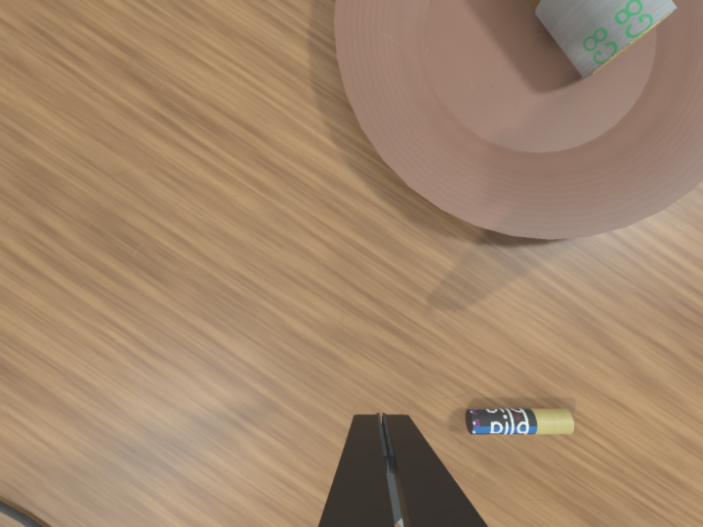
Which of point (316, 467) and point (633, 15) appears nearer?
point (633, 15)

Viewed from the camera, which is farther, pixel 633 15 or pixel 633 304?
pixel 633 304

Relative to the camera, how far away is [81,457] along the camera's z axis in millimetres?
164

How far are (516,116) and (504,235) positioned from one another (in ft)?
0.18

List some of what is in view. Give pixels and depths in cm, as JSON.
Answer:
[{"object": "plate", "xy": [524, 113], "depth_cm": 15.8}, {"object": "battery", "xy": [519, 421], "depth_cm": 15.2}]

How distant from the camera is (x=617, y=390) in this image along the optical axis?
16.1 centimetres

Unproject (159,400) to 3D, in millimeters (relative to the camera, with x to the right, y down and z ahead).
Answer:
(-89, 64, 163)

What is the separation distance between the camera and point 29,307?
0.16 m

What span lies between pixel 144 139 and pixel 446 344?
6.69 inches

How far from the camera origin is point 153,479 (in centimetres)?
16.3

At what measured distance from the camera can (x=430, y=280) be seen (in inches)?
6.38

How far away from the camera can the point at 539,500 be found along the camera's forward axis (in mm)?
162

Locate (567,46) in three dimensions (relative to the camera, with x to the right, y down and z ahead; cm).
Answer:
(8.9, -8.9, 14.4)

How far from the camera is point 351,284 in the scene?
0.16m

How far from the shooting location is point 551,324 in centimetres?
16.2

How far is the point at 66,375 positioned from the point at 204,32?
0.564 feet

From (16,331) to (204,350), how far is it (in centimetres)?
8.9
